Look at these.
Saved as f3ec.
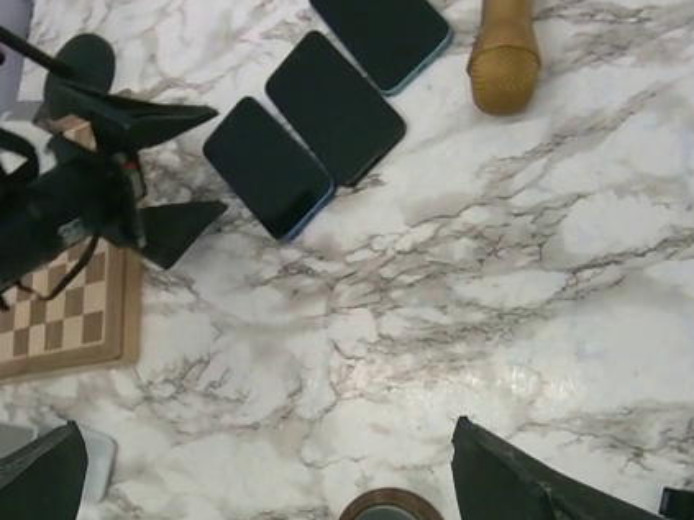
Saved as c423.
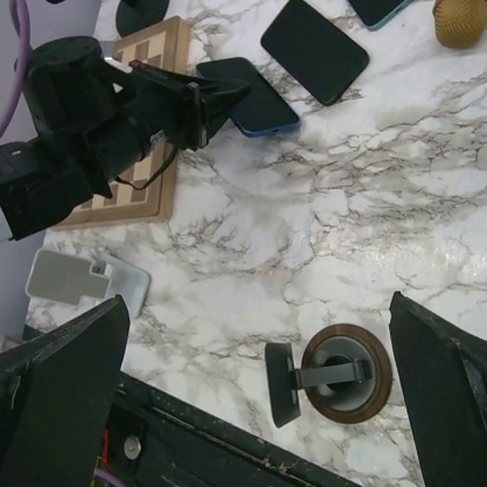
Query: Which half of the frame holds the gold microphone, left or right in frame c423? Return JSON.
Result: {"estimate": "right"}
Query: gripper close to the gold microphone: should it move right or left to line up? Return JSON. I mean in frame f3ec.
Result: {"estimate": "right"}
